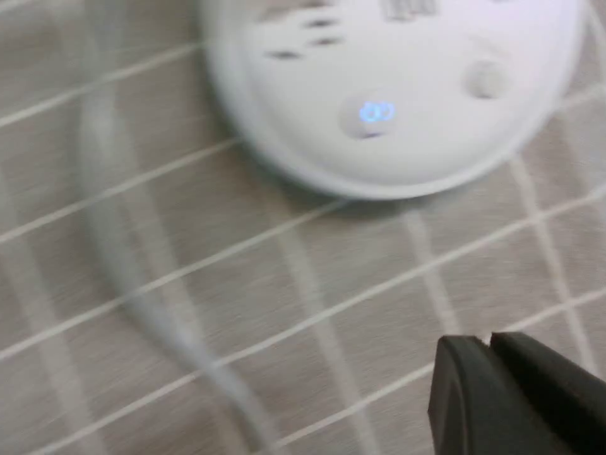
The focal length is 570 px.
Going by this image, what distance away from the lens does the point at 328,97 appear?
197mm

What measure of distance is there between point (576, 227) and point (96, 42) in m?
0.205

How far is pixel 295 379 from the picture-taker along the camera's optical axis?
0.227 metres

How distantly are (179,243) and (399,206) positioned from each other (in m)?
0.088

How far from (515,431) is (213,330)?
148mm

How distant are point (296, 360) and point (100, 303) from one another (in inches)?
3.13

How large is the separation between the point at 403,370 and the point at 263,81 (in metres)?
0.127

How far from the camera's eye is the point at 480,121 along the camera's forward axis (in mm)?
207

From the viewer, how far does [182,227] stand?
216mm

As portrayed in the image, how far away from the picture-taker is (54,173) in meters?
0.208

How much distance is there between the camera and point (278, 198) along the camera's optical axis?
0.727ft

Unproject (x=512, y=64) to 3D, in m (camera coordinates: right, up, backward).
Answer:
(0.074, 0.058, -0.209)

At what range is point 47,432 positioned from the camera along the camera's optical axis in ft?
0.694

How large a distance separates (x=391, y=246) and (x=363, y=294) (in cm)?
2.2

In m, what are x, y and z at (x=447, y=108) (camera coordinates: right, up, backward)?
(0.051, 0.042, -0.205)

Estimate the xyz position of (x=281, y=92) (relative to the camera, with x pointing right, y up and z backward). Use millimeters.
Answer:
(-7, 46, -195)

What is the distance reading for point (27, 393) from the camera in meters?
0.210

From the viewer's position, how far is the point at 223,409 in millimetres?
222
